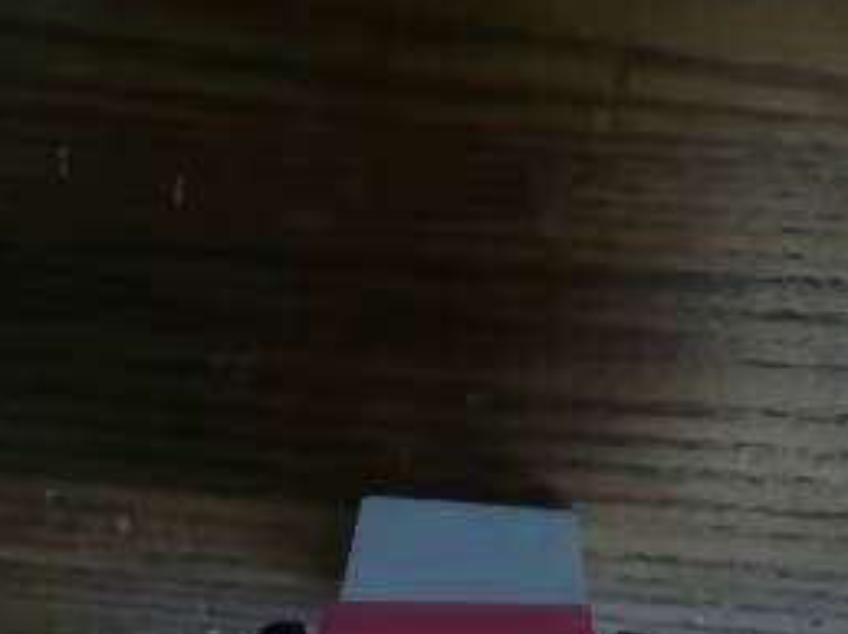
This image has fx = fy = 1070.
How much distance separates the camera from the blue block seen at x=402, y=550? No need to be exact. I'd estimate 118 millimetres.
